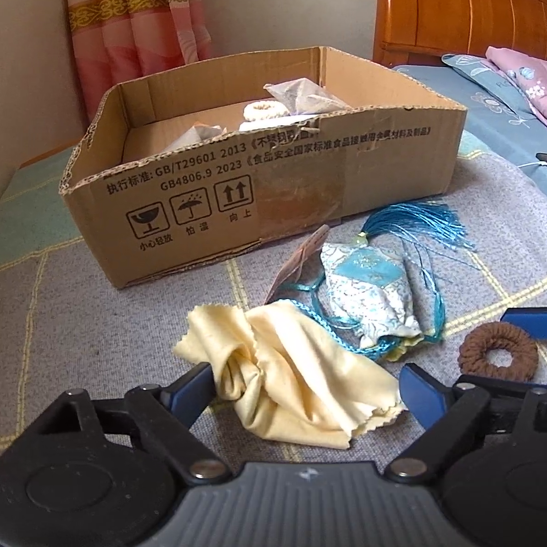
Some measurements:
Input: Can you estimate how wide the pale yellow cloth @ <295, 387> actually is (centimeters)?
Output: 5.4
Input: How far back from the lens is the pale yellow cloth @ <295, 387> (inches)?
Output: 5.3
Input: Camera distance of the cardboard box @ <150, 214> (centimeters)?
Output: 16.2
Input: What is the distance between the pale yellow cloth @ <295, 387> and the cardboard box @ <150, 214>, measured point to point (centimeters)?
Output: 11.4
